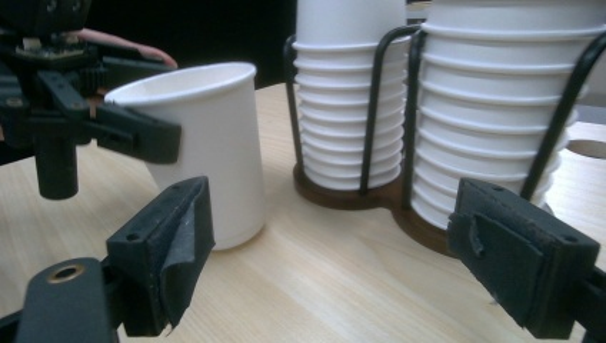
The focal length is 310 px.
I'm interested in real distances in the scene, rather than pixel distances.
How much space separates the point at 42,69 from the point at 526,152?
267 millimetres

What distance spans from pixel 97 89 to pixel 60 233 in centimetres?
12.9

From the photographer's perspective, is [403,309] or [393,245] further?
[393,245]

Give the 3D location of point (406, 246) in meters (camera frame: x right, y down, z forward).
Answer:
(0.070, 0.050, 0.208)

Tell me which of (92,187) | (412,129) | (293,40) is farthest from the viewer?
(92,187)

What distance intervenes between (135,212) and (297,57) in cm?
19.0

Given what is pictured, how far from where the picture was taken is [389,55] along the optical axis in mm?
202

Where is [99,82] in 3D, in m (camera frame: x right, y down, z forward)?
(-0.134, -0.059, 0.204)

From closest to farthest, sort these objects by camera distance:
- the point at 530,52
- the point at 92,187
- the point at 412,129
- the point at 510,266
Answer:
the point at 510,266
the point at 530,52
the point at 412,129
the point at 92,187

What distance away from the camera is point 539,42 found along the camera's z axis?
0.138 metres

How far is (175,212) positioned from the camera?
0.070m

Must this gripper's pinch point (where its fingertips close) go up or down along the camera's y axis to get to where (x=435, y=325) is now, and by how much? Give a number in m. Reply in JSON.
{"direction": "down", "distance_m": 0.072}

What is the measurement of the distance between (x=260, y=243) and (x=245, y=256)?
15mm

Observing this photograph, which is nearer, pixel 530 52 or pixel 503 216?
pixel 503 216

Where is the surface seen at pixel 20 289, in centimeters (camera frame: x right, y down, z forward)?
(-18.4, 7.7, 20.2)

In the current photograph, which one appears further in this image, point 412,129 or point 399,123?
point 399,123

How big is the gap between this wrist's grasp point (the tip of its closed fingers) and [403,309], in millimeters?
98

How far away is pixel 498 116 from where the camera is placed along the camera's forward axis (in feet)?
0.514

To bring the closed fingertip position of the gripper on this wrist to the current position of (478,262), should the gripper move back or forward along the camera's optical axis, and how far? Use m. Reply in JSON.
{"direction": "back", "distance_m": 0.035}

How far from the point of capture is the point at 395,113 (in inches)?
9.05

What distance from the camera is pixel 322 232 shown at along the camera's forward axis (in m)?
0.229

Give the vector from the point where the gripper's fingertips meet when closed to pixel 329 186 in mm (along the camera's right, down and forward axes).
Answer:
(13, 6, 142)

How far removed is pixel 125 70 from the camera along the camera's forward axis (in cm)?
21.2

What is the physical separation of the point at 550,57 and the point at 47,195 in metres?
0.321

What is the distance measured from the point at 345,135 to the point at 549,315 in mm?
176

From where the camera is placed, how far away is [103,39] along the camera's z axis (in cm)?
22.8

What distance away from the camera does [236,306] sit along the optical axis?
176 millimetres
